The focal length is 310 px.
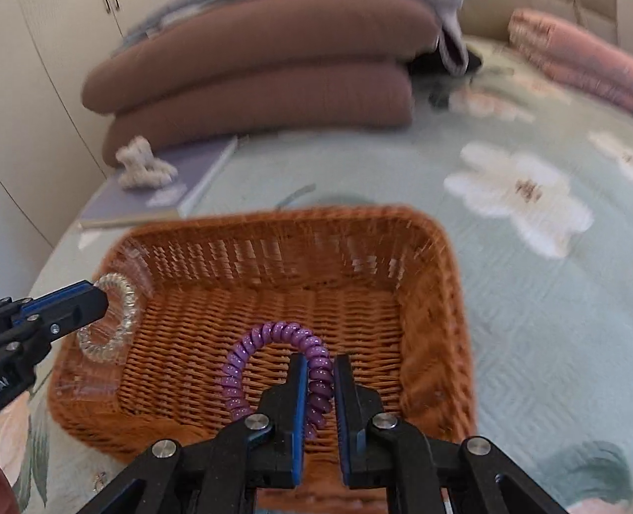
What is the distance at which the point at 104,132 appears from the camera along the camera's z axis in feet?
3.48

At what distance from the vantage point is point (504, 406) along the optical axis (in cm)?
16.1

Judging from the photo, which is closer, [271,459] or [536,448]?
[271,459]

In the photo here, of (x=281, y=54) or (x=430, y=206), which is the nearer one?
(x=430, y=206)

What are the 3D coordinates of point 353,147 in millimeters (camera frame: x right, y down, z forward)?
(50, -152, 397)

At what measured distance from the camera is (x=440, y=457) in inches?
2.37

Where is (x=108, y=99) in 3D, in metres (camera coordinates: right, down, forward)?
(-0.387, -0.306, 0.414)

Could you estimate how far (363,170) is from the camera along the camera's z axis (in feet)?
1.17

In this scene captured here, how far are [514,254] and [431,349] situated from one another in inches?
6.22

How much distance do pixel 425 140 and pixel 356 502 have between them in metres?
0.42

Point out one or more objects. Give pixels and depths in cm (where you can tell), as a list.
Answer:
- basket [441,263]: 17.2 cm
- purple spiral hair tie [267,335]
- clear bracelet [121,322]

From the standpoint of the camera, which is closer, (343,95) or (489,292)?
(489,292)

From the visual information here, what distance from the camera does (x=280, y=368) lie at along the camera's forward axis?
0.20 metres

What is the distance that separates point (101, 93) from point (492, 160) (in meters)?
0.66

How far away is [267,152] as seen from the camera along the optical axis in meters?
0.43

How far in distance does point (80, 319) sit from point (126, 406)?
4.56 inches

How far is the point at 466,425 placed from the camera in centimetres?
10.9

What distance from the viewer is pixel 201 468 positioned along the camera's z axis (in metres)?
0.06
